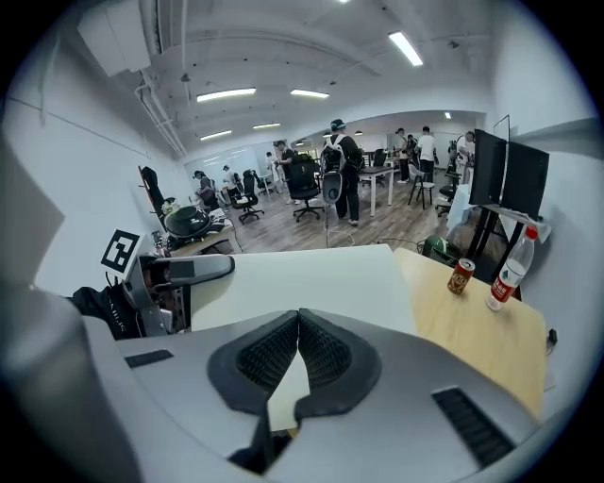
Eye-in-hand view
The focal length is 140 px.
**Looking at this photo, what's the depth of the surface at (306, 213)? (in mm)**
3026 millimetres

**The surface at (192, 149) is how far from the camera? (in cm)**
421.6 centimetres

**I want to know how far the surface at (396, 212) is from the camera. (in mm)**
2254 millimetres

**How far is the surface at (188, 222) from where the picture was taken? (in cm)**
85.2 centimetres

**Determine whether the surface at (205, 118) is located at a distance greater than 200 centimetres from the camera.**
Yes

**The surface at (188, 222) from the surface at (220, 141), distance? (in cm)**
563.4 centimetres

